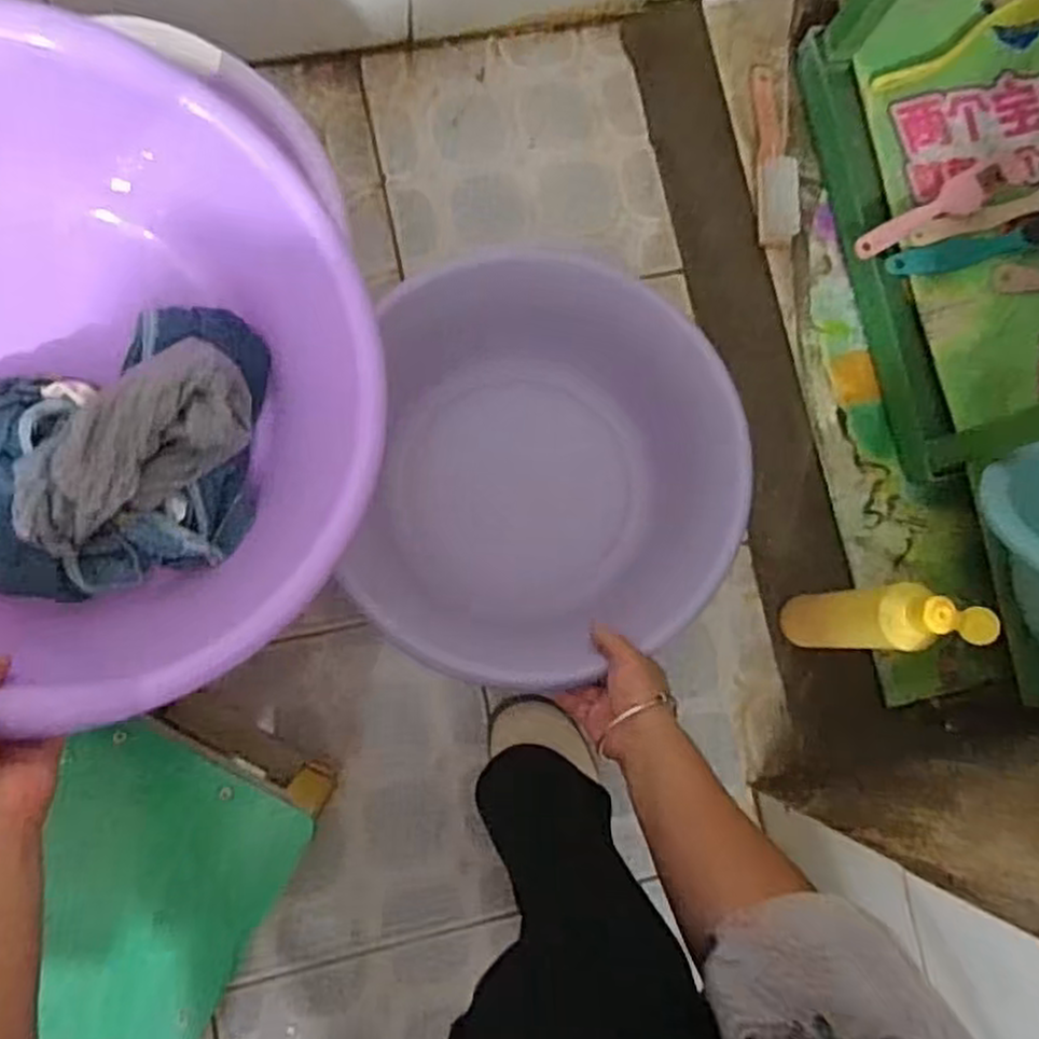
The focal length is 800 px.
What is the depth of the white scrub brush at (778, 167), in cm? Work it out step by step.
Edge pixels: (770, 64), (780, 250)
Physical span across the line of sight ≈ 20.2 cm
Apparent span = √((780 - 770)² + (250 - 64)²) = 186 px
Distance from the camera = focal length · physical span / apparent span = 800 · 20.2 / 186 = 86.9 cm
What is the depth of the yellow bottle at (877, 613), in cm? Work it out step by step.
Edge pixels: (778, 618), (999, 618)
Physical span across the line of sight ≈ 19.4 cm
Apparent span = 999 - 778 = 221 px
Distance from the camera = focal length · physical span / apparent span = 800 · 19.4 / 221 = 70.2 cm
